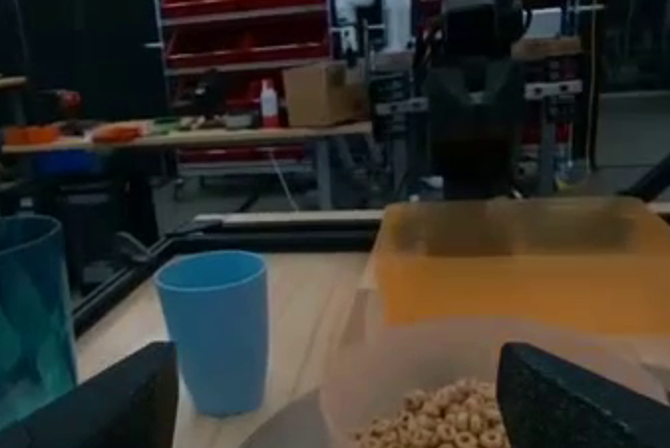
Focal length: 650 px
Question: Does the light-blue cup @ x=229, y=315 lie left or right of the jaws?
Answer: left

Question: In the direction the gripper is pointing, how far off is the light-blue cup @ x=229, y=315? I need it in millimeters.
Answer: 284

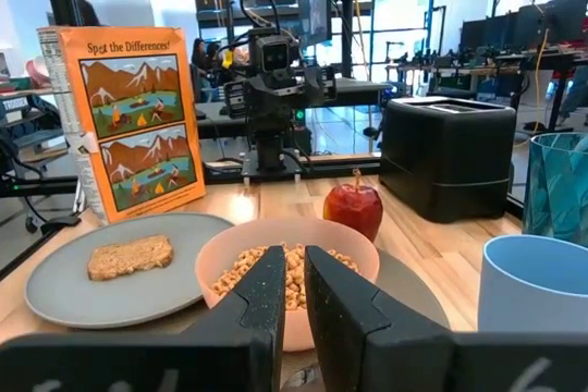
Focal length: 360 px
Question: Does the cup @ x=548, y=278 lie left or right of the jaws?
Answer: right

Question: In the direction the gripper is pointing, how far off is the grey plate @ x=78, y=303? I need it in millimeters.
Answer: 224

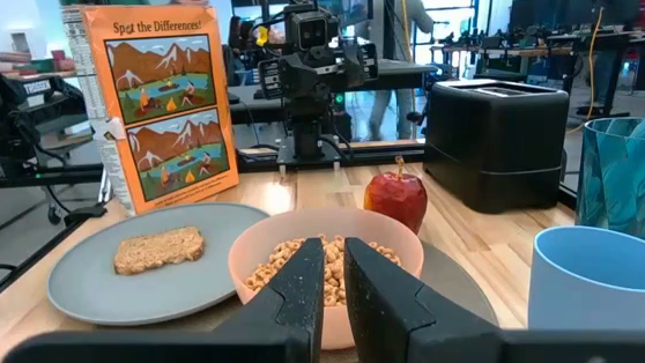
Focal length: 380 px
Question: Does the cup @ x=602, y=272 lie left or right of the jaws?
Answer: right

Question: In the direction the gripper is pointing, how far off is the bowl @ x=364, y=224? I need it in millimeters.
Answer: 270

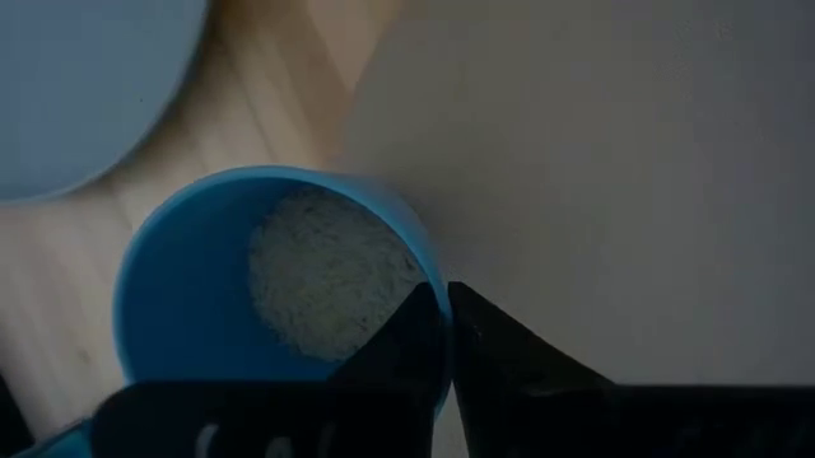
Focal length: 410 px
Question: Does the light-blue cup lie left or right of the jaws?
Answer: left

